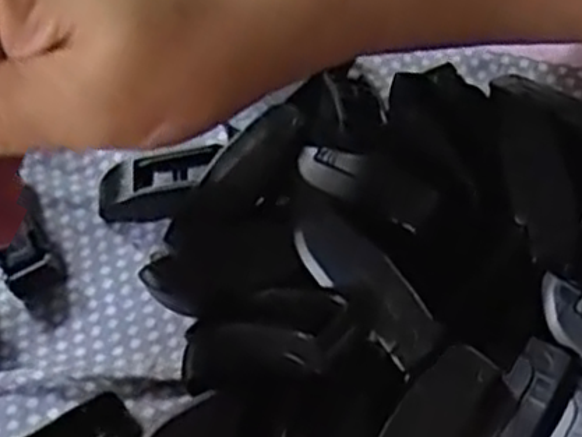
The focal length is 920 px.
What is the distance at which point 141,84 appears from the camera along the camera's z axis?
0.662 ft

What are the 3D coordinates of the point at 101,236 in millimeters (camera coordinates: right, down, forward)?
(-61, 6, 307)

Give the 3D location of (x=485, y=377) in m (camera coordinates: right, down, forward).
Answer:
(0.048, 0.039, 0.224)

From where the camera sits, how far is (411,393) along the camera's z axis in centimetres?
22.6

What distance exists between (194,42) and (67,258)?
0.127m

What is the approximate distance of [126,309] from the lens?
0.963 feet

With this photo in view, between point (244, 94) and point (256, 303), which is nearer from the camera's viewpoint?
point (244, 94)

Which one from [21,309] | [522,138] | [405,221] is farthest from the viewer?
[21,309]

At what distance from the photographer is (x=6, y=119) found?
201mm

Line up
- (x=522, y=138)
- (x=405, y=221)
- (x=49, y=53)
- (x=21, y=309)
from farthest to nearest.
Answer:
(x=21, y=309), (x=522, y=138), (x=405, y=221), (x=49, y=53)

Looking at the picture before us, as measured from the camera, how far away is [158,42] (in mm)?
199

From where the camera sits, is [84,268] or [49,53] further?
[84,268]

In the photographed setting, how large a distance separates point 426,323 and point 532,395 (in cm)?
3.2

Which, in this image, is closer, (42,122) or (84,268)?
(42,122)

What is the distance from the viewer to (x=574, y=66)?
311 millimetres

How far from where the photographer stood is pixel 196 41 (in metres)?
0.201

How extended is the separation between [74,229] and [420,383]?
0.138m

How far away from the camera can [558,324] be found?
0.767 feet

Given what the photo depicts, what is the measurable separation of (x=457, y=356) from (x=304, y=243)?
0.162 ft

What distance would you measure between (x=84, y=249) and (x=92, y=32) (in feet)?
0.397

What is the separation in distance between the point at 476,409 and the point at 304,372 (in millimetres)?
43

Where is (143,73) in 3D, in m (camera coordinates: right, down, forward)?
(-0.031, -0.031, 0.201)

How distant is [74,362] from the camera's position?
0.286 metres
